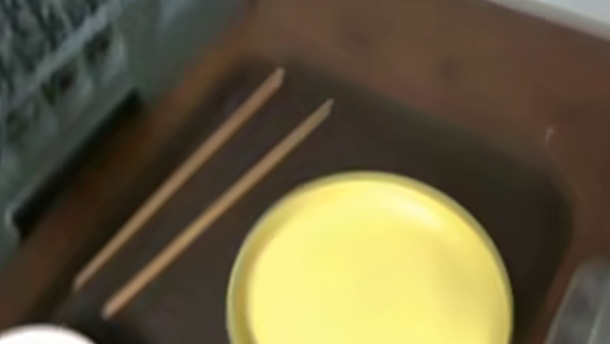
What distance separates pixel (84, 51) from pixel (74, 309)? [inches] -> Around 7.3 inches, point to point.
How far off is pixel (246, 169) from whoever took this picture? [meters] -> It's about 0.489 meters away.
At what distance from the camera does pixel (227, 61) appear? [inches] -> Approximately 21.8 inches.
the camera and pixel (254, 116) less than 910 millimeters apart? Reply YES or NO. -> YES
